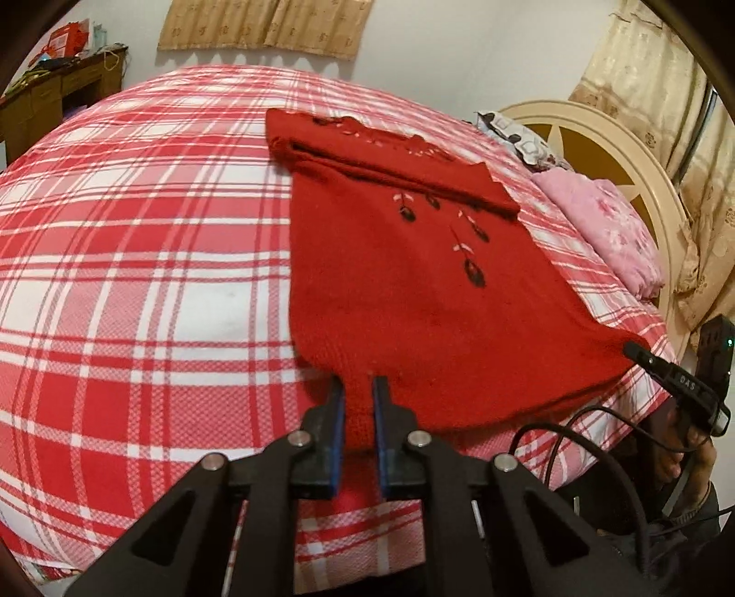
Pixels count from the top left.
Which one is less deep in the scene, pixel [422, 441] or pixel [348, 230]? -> pixel [422, 441]
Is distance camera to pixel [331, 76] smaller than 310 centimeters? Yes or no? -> yes
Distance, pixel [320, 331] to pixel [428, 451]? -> 9.7 centimeters
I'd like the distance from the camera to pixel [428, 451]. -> 7.4 centimeters
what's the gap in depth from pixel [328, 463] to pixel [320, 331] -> 8.3 centimeters
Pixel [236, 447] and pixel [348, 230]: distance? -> 17.6 centimeters
